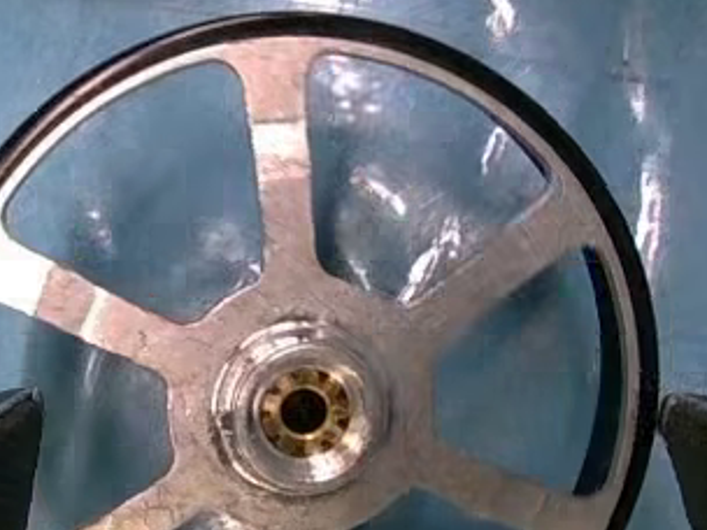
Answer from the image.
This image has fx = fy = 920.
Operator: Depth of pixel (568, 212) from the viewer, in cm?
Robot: About 9.7 centimeters.
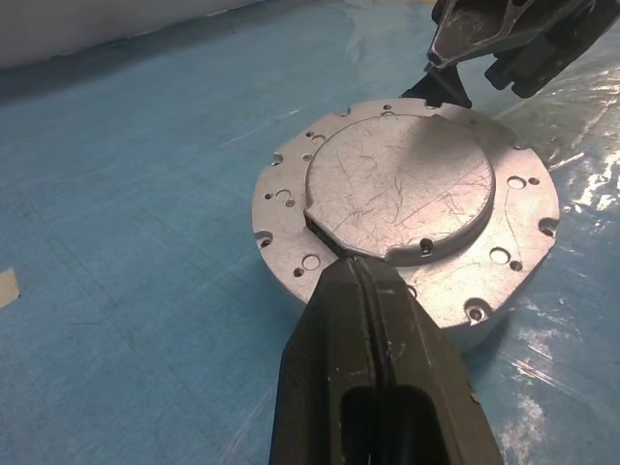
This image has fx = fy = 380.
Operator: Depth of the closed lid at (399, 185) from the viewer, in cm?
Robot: About 11.8 centimeters.
